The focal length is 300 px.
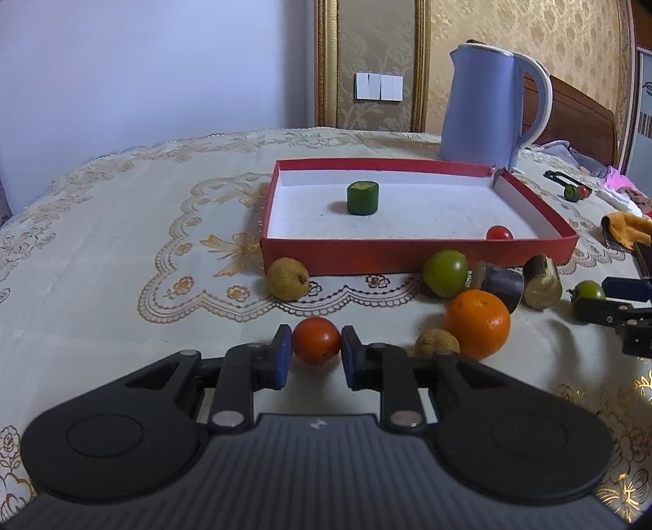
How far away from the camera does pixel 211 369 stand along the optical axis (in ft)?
0.303

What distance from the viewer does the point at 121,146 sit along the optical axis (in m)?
0.805

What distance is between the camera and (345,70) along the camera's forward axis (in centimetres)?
81.6

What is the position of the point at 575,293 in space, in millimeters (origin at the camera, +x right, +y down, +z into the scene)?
(214, 29, 183)

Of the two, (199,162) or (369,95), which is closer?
(199,162)

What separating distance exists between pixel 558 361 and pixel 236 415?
0.212m

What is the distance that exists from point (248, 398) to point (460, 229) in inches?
11.38

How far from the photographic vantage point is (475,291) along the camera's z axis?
0.574 feet

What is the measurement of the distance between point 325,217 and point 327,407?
203 millimetres

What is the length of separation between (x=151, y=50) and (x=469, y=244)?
1008 mm

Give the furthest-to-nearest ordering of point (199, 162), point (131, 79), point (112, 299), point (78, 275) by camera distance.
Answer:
point (131, 79), point (199, 162), point (78, 275), point (112, 299)

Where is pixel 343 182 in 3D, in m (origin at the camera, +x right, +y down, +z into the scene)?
(0.033, -0.096, 0.379)

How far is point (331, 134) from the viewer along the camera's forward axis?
631mm

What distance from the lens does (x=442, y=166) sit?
1.239 ft

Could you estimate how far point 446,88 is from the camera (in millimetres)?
962

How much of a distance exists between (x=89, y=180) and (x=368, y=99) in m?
0.833

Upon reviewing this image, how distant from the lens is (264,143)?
1.845 ft

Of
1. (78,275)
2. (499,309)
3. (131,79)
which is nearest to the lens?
(499,309)

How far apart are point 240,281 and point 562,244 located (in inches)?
11.87

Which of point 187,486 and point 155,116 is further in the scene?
point 155,116

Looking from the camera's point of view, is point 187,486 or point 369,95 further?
point 369,95

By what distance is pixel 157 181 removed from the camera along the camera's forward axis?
1.363ft

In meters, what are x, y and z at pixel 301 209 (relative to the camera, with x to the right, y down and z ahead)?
(-0.017, -0.052, 0.324)
